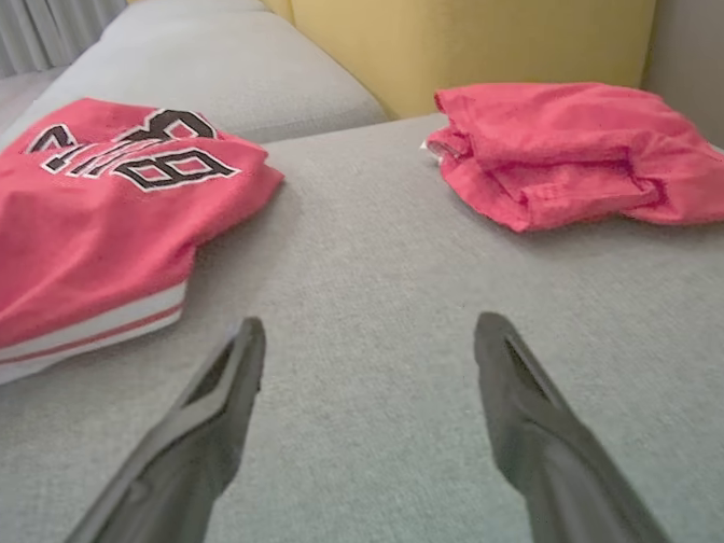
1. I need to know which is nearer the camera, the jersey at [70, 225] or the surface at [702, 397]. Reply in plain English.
Between the jersey at [70, 225] and the surface at [702, 397], the one that comes first in depth is the surface at [702, 397].
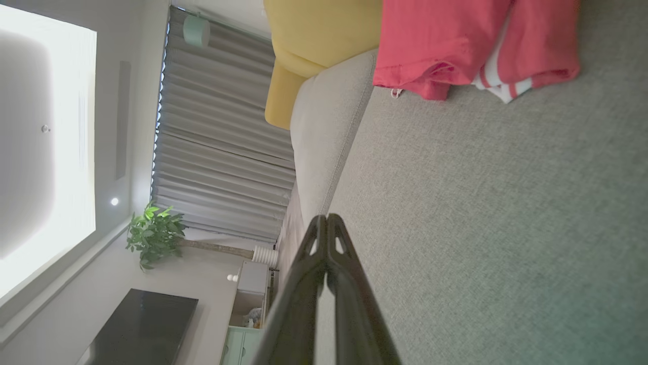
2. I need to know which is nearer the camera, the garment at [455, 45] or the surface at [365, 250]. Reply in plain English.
Between the garment at [455, 45] and the surface at [365, 250], the one that comes first in depth is the garment at [455, 45].
